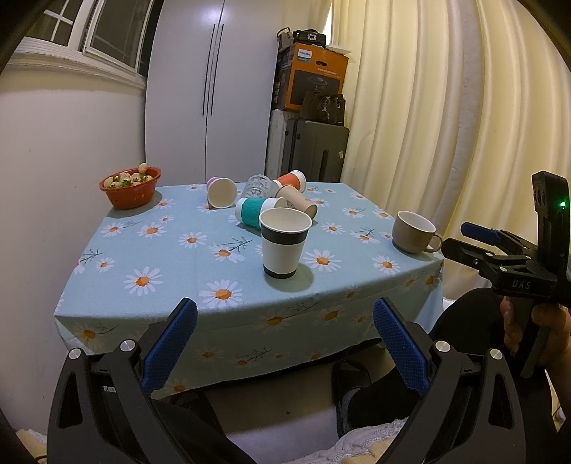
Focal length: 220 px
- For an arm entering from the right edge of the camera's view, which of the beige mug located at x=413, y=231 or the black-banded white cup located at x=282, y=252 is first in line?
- The beige mug
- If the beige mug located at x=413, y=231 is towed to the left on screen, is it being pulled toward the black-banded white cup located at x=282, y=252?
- Yes
